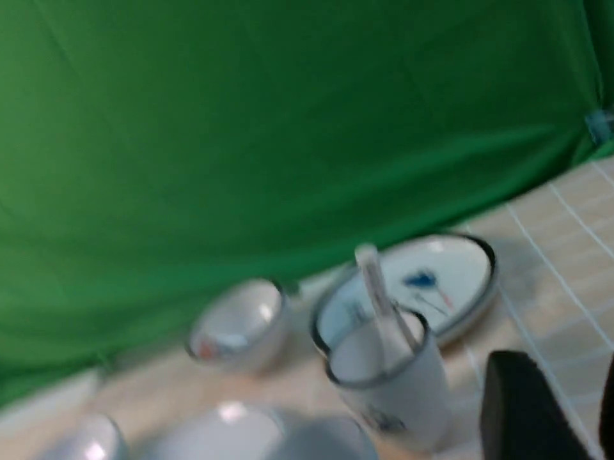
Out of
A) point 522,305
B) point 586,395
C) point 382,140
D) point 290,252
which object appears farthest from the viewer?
point 290,252

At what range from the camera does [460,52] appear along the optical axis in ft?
1.993

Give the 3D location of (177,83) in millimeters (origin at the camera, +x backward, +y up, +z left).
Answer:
(-661, 162, 142)

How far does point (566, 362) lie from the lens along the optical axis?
39.6cm

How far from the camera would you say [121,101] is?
67.8 cm

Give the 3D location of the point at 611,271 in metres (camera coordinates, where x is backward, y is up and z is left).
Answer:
(-0.457, -0.034, -0.249)

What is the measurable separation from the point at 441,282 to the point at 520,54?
0.846 ft

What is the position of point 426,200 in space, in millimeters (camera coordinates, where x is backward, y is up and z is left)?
(-665, 34, -138)

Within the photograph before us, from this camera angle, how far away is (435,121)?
63.7 centimetres

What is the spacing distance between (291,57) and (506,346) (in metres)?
0.378

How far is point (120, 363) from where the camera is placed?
0.778 metres

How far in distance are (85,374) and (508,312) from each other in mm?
582

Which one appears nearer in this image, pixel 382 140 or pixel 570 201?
pixel 570 201

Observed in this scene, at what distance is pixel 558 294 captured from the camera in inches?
18.28

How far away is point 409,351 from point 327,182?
310mm

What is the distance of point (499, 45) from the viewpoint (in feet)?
1.968

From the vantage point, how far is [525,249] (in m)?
0.546

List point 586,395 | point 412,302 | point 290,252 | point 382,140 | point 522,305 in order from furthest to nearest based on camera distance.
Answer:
point 290,252 > point 382,140 > point 412,302 > point 522,305 > point 586,395

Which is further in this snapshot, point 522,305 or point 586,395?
point 522,305

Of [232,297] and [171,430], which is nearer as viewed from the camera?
[171,430]

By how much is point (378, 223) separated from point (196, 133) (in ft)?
0.771

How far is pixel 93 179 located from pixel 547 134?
53.0 cm

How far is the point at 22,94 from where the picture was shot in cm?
69.0
